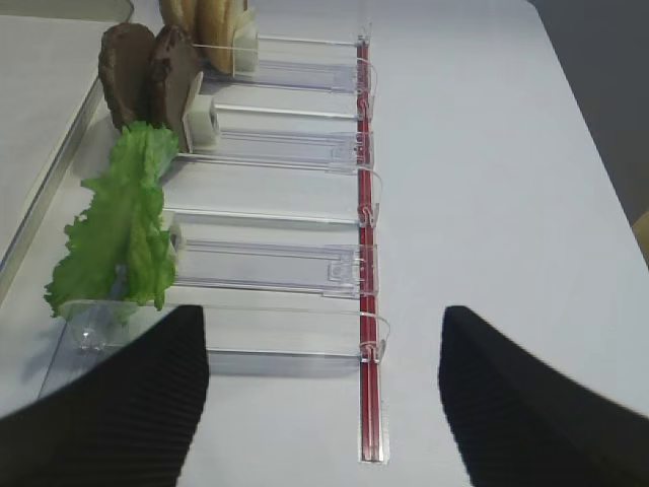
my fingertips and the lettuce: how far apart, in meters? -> The lettuce is 0.179 meters away.
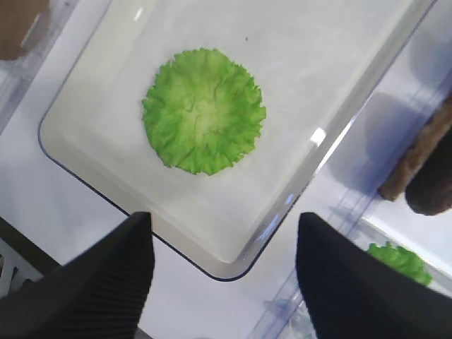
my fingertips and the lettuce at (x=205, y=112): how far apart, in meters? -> The lettuce at (x=205, y=112) is 0.211 meters away.
